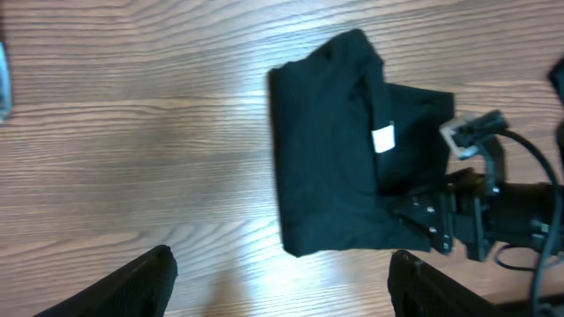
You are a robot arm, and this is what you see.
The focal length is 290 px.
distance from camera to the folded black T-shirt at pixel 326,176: 0.369 metres.
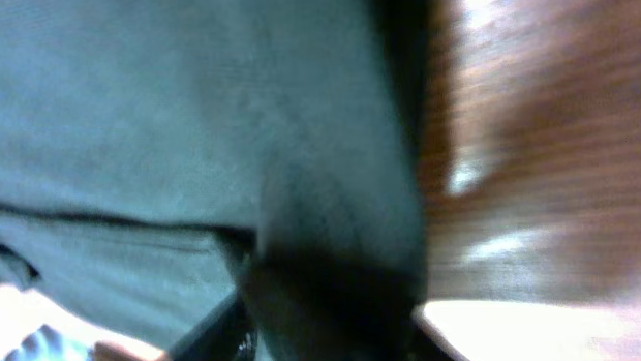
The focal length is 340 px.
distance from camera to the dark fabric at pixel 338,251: 0.079 metres.
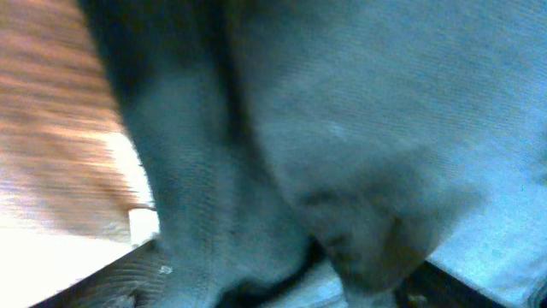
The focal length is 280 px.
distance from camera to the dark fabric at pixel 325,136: 0.084 metres.
